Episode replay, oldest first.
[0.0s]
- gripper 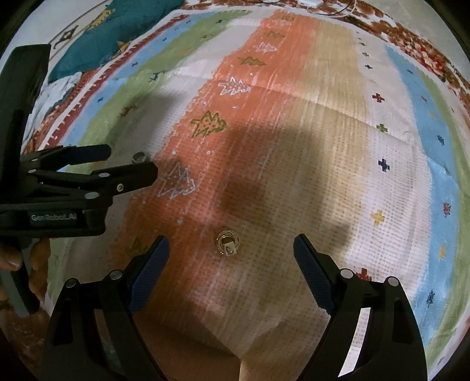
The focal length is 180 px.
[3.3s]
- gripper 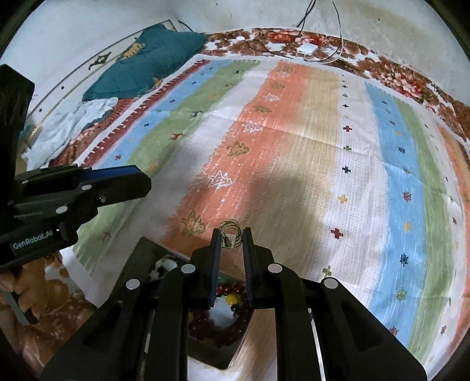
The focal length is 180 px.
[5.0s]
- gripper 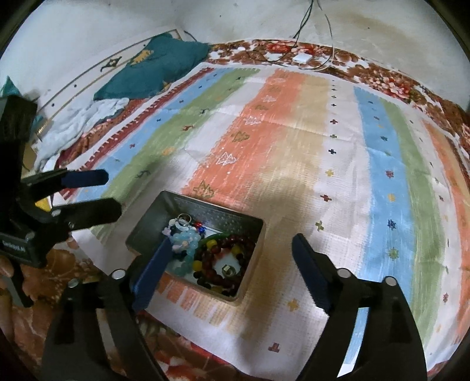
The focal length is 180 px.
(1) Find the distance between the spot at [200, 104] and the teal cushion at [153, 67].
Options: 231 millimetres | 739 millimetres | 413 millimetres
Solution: 413 millimetres
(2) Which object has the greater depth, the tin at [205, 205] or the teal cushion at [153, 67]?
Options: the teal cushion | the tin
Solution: the teal cushion
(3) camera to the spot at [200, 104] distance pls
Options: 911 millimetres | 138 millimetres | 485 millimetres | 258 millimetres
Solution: 485 millimetres
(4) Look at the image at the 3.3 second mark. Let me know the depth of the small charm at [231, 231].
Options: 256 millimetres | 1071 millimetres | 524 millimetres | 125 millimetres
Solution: 125 millimetres
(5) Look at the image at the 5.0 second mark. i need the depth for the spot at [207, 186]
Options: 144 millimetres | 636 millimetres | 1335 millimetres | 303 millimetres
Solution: 303 millimetres
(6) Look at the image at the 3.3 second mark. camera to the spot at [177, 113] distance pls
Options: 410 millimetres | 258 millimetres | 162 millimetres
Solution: 410 millimetres
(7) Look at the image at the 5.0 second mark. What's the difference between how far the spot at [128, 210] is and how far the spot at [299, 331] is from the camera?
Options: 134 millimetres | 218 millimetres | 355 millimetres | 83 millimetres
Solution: 134 millimetres
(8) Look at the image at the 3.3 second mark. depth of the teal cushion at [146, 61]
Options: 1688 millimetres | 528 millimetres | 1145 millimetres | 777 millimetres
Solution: 528 millimetres
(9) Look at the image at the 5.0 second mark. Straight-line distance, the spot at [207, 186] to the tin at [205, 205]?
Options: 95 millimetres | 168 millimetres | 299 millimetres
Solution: 95 millimetres
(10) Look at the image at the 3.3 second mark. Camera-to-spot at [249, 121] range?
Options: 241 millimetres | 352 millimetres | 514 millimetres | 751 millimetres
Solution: 352 millimetres
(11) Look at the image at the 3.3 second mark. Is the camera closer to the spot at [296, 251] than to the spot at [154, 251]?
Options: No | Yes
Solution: No
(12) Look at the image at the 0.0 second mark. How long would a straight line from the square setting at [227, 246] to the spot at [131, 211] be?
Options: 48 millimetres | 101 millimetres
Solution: 101 millimetres
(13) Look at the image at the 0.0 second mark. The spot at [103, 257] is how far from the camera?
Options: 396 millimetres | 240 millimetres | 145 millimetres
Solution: 145 millimetres
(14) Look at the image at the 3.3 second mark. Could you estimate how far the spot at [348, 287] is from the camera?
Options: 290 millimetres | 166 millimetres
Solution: 166 millimetres
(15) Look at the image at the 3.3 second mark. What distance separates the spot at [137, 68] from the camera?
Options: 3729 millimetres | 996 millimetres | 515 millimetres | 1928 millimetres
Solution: 515 millimetres
